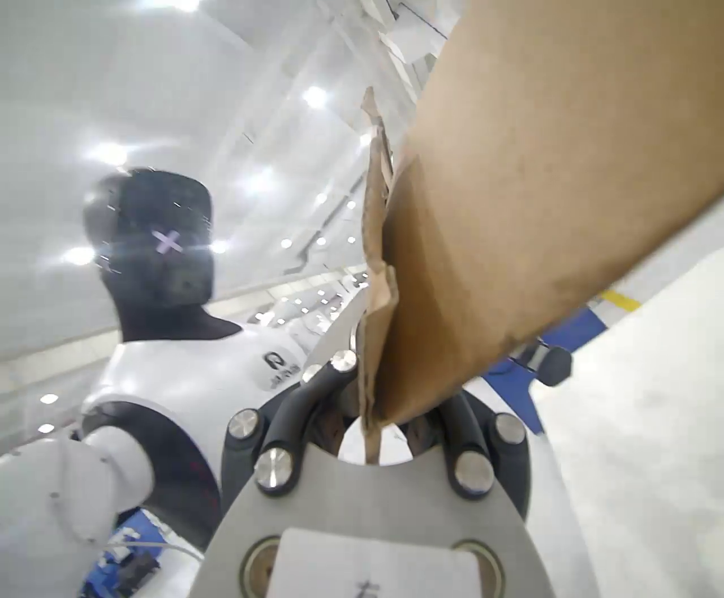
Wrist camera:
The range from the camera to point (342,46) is 3.4 m.
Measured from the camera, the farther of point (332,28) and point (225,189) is point (225,189).
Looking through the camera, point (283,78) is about 3.2 m away.
